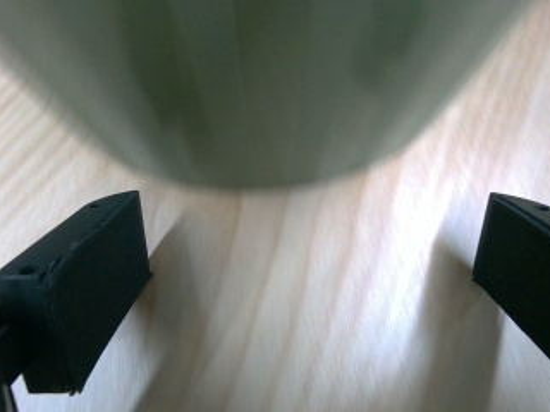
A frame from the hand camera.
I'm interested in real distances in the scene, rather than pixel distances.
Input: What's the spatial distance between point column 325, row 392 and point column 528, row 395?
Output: about 4.7 centimeters
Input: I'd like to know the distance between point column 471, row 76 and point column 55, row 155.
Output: about 13.7 centimeters
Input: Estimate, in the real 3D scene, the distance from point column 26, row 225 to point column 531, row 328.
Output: about 12.5 centimeters
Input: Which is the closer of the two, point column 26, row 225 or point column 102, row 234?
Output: point column 102, row 234
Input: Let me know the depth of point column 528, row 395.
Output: about 8.5 centimeters
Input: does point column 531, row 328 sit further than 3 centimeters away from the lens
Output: yes
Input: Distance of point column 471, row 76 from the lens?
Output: about 12.5 centimeters
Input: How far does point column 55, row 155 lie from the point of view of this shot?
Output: about 11.3 centimeters
